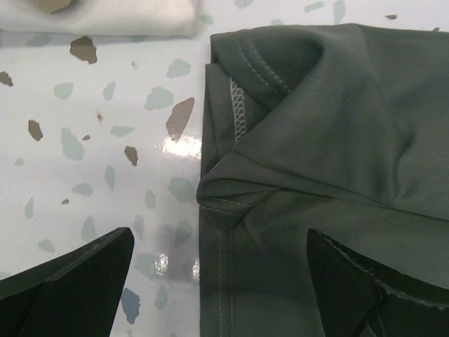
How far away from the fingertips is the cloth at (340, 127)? It measures 3.0 inches.
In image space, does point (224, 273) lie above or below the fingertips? In the photo, point (224, 273) is below the fingertips.
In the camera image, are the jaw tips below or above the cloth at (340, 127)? The jaw tips appear below the cloth at (340, 127) in the camera image.
